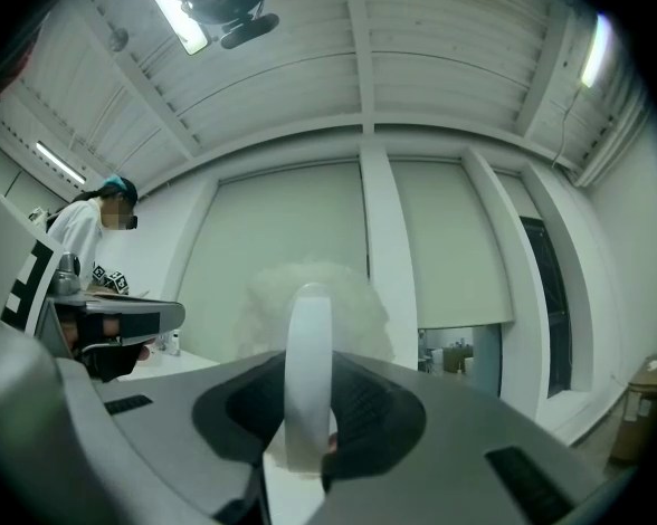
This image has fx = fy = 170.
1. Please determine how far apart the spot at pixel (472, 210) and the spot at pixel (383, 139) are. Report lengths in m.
I'd say 0.840 m.
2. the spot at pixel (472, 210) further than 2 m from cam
no
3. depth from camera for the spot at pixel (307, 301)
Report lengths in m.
Roughly 0.110 m from the viewpoint.
